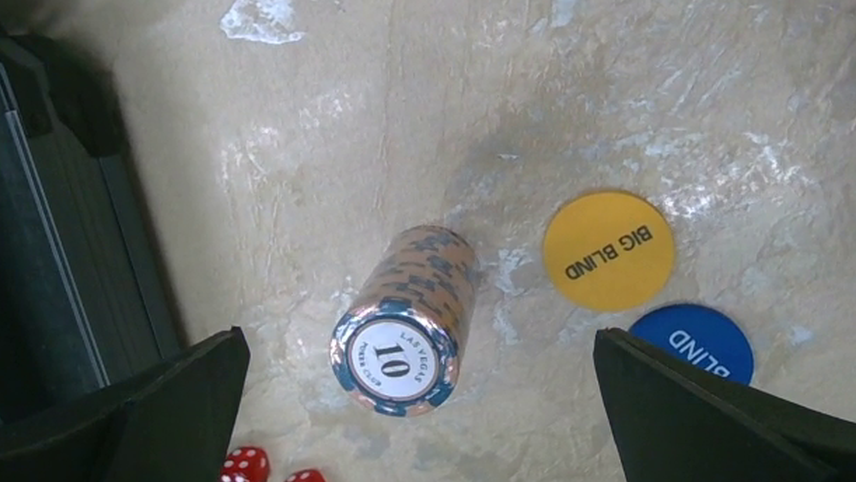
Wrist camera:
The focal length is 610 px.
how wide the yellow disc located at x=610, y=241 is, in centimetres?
Around 4.7 cm, I'd say.
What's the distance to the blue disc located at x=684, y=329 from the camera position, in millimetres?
It's about 228 mm away.
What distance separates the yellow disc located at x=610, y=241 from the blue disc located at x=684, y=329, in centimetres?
About 4.5 cm apart.
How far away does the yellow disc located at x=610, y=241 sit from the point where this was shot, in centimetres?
It's 22.5 cm away.
